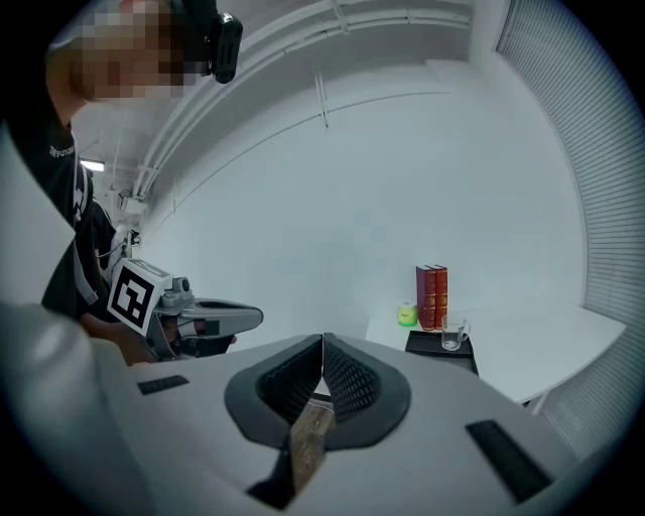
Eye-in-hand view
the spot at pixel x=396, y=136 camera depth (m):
0.69
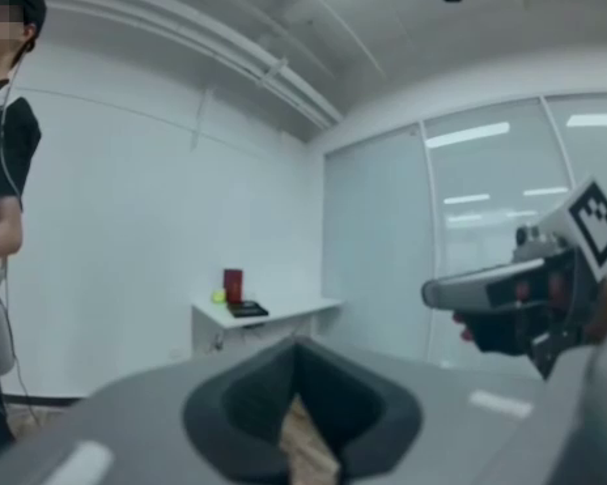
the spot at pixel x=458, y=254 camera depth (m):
1.26
